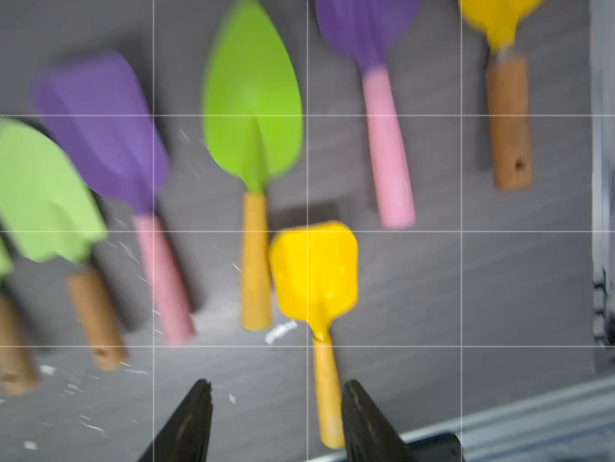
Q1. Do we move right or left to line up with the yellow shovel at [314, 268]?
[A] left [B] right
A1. [B] right

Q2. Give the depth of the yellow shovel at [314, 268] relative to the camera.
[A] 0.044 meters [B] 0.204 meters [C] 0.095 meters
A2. [B] 0.204 meters

